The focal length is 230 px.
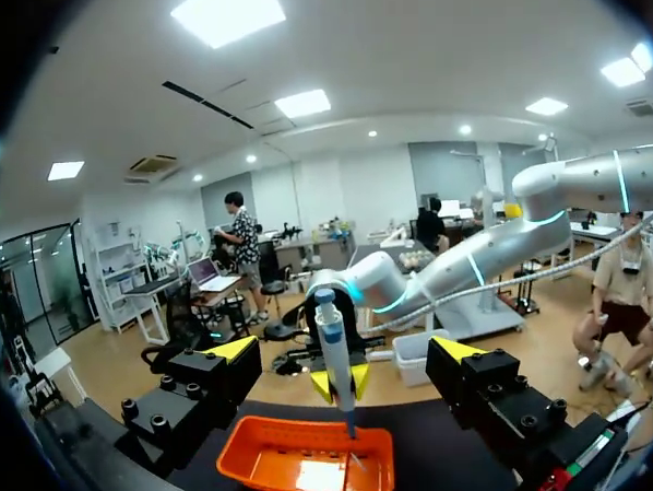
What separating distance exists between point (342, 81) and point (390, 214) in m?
3.209

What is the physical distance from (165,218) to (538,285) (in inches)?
277.59

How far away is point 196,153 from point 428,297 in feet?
13.279

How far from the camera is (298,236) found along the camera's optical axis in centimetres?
479.3

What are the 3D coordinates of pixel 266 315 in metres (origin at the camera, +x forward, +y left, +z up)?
(2.799, 0.767, -0.883)

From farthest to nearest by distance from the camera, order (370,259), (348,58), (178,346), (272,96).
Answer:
(272,96) > (348,58) > (178,346) > (370,259)

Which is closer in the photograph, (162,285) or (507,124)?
(162,285)

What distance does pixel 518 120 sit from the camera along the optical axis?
8.564ft

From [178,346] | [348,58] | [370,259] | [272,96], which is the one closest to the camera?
[370,259]

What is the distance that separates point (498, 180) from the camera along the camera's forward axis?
167.21 inches

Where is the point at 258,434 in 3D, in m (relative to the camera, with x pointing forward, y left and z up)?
(0.349, 0.152, -0.390)

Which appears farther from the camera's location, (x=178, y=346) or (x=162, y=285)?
(x=162, y=285)

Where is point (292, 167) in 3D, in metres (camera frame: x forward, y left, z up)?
(5.037, 0.794, 1.762)

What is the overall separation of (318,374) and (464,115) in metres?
4.026

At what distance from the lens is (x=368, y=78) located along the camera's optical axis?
2021mm

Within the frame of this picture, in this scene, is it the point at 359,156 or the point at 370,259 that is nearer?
the point at 370,259

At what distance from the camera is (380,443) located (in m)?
0.303

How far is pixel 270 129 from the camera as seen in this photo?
320.0cm

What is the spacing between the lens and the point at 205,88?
1607 millimetres

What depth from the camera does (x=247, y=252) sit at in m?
2.635

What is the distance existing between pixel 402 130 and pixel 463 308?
321.9 centimetres

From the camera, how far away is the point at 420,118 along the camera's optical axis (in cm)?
304.2

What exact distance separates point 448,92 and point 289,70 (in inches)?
79.56
